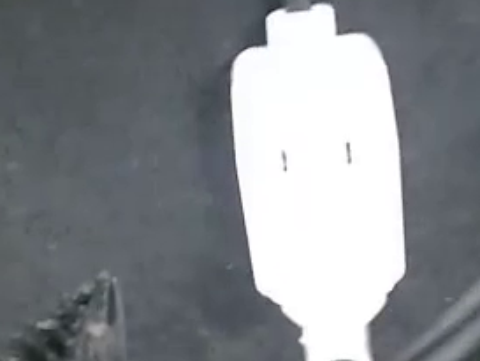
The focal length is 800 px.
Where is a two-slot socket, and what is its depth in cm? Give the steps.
Position in the image: (319, 173)
Opposite edges: (242, 202), (400, 190)
Apparent size = √((400 - 242)² + (202 - 190)²) = 158 px
Physical size ≈ 3.1 cm
Distance from the camera = focal length · physical size / apparent size = 800 · 3.1 / 158 = 15.7 cm
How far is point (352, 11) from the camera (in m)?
0.156
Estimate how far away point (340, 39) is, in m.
0.153
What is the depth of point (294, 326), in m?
0.193
